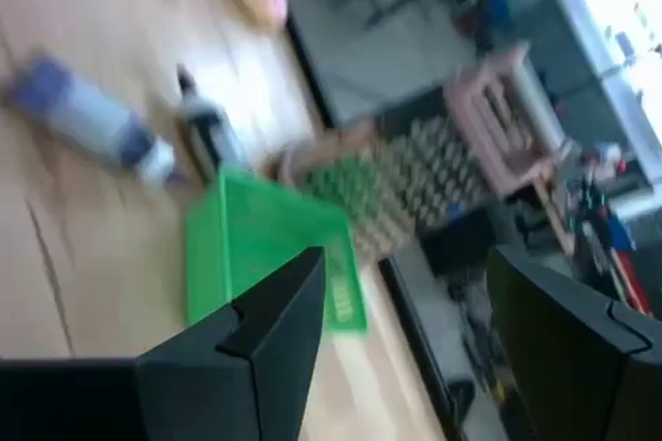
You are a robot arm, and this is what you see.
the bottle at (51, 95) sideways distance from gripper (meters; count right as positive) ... -0.197
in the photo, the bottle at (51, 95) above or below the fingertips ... above
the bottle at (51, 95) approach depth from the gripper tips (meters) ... 0.157
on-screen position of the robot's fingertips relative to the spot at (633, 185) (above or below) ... below
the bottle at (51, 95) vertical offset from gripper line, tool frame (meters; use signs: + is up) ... +0.022
